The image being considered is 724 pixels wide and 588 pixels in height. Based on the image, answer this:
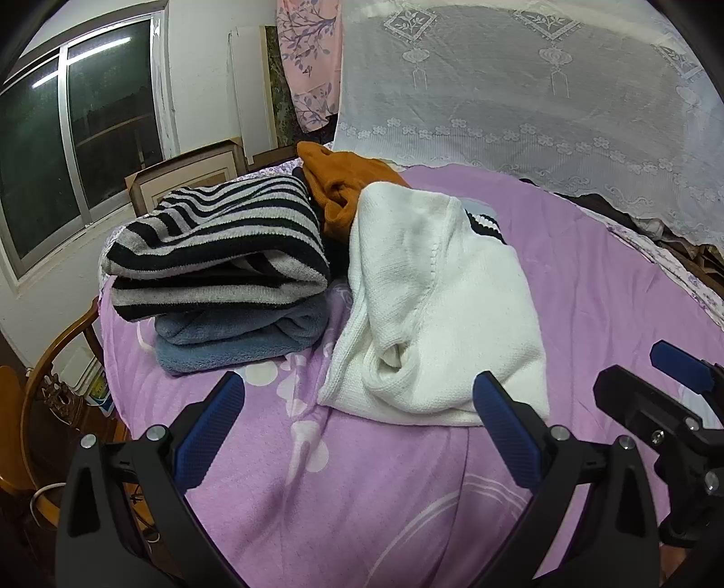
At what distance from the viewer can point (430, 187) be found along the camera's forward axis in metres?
0.620

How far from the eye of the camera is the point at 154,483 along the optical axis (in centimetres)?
4.3

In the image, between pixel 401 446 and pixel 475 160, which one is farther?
pixel 475 160

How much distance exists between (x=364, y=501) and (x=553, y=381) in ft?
0.633

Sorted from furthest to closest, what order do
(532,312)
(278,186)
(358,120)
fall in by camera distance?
(358,120) > (278,186) > (532,312)

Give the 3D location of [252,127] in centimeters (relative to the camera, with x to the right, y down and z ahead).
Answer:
(-61.6, -98.3, 130.5)

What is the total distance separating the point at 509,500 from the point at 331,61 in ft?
5.147

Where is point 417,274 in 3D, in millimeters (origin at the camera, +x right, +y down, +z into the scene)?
(47, -19, 219)

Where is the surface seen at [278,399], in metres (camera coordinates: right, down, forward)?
(-0.064, 0.082, 0.207)

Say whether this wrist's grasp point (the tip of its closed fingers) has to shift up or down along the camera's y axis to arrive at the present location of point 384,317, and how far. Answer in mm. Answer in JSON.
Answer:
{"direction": "up", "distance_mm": 21}

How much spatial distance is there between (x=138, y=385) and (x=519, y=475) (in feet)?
1.021

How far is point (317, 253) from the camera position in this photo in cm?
19.4

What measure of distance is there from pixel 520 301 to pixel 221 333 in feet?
0.858

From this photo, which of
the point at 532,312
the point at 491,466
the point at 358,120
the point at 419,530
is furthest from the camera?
the point at 358,120

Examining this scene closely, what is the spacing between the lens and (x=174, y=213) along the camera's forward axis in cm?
20.9

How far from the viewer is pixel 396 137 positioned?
2.736 feet

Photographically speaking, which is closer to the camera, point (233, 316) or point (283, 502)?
point (283, 502)

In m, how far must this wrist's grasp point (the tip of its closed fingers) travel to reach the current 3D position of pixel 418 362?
0.080

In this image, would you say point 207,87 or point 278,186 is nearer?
point 278,186

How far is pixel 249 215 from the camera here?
0.197 m

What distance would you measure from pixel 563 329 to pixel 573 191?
0.638 m

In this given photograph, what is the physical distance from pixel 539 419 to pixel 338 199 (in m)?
0.260

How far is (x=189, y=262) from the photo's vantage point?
0.168 m

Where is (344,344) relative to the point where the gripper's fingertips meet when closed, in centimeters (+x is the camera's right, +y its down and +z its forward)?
(-1.0, -0.2, 5.9)

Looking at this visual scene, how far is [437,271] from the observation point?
0.244m

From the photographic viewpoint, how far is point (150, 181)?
3.243ft

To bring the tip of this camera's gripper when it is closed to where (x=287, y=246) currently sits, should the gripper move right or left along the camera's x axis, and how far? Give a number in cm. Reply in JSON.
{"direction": "left", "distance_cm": 4.9}
